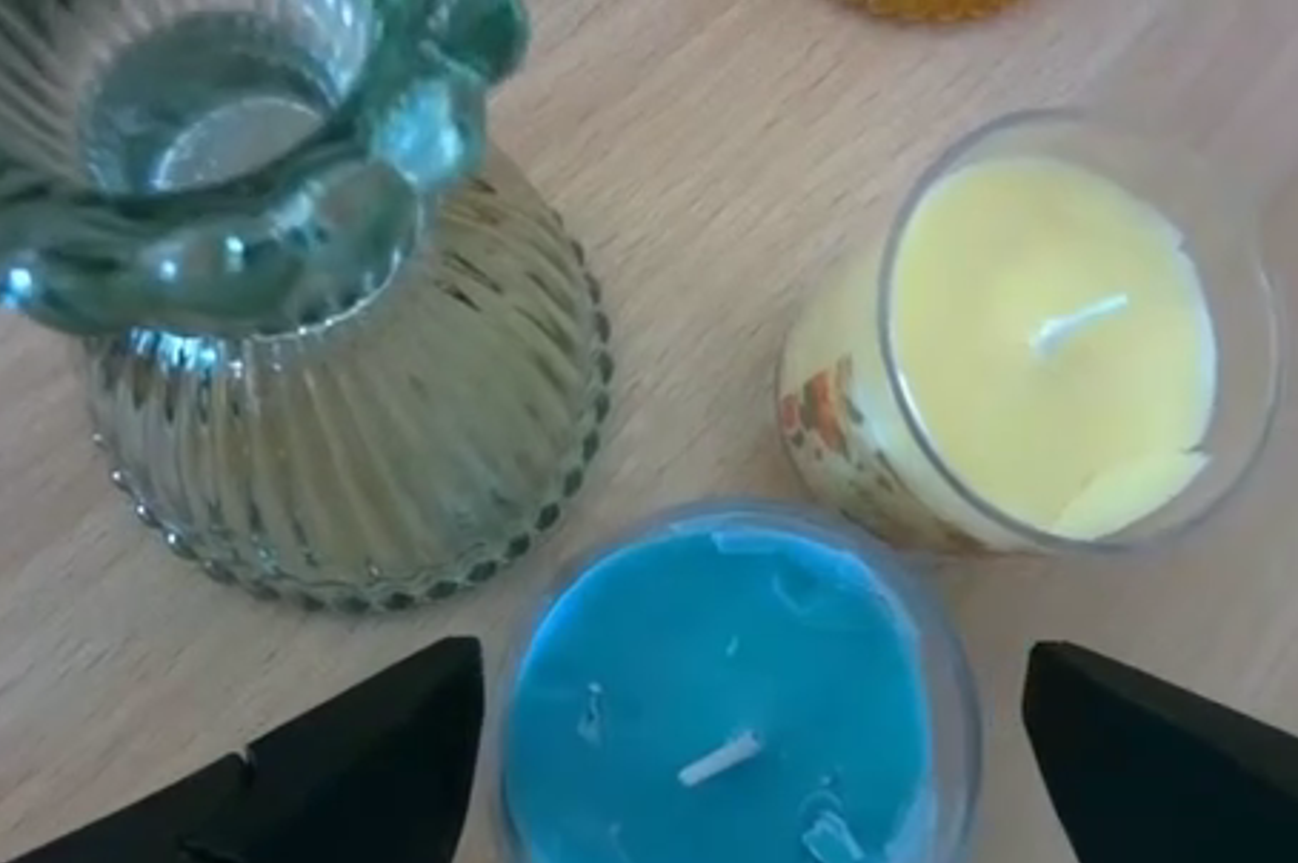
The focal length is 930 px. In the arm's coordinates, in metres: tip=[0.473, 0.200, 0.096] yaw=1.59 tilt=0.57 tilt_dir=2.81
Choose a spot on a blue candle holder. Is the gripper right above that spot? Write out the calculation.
Blue candle holder: at (736, 755)
Where the gripper would land: (762, 679)
Error right in the picture: about -0.006 m
Error up in the picture: about -0.008 m
Picture right, in the arm's axes = (cos(yaw), sin(yaw)) = (cos(1.59), sin(1.59)) = (-0.019, 1.000)
Picture up, in the arm's axes = (-sin(yaw), cos(yaw)) = (-1.000, -0.019)
Move = error right * picture right + error up * picture up = -0.006 * (-0.019, 1.000) + (-0.008) * (-1.000, -0.019) = (0.008, -0.006) m
Target = tip + move = (0.473, 0.200) + (0.008, -0.006) = (0.481, 0.194) m
Distance to move = sqrt(0.008^2 + (-0.006)^2) = 0.010 m
Lined up (within 0.02 m)? 0.010 < 0.02, so yes
